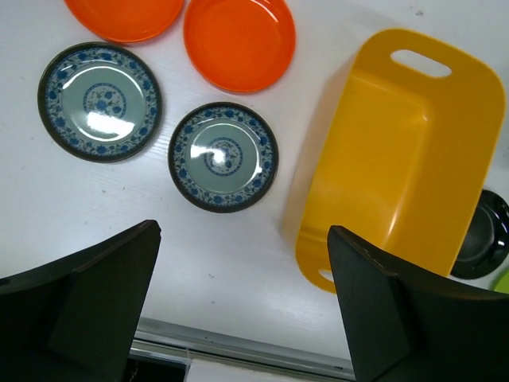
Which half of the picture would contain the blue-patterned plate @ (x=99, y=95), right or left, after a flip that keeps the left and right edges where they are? left
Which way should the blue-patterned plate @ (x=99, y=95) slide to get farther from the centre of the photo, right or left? left
